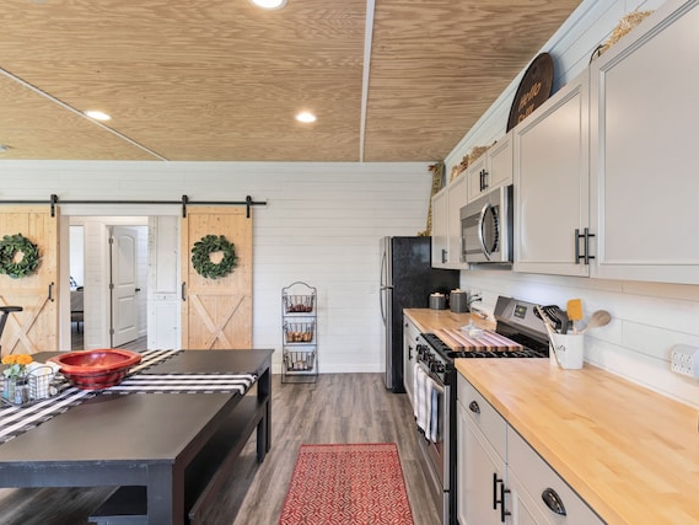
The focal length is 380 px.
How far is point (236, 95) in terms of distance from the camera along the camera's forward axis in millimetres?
2924

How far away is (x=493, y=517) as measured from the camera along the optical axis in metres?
1.42

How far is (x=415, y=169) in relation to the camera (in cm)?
487

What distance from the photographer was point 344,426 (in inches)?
131

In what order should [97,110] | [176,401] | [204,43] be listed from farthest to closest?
1. [97,110]
2. [204,43]
3. [176,401]

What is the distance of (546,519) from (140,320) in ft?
26.2

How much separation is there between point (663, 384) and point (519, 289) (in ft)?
4.53

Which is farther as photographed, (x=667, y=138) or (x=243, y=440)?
(x=243, y=440)

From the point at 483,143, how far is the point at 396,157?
1.48 metres

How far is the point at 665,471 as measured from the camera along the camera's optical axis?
0.88 meters

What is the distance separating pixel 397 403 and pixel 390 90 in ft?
9.44

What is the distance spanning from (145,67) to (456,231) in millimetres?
2519

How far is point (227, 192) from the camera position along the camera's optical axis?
194 inches

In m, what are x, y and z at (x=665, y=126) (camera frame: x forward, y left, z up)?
(1.00, -0.86, 0.37)

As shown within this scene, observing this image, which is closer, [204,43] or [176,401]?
[176,401]

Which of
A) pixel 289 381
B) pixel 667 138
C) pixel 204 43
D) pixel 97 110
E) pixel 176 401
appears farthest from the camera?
pixel 289 381

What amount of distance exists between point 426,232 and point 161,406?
342 cm

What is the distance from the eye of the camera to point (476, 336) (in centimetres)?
247

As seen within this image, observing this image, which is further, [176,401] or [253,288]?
[253,288]

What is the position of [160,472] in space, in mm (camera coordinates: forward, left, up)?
(1368, 667, -743)

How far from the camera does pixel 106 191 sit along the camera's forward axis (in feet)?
16.2

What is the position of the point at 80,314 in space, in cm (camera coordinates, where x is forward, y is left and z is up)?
(747, 515, -99)

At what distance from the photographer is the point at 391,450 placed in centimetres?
287
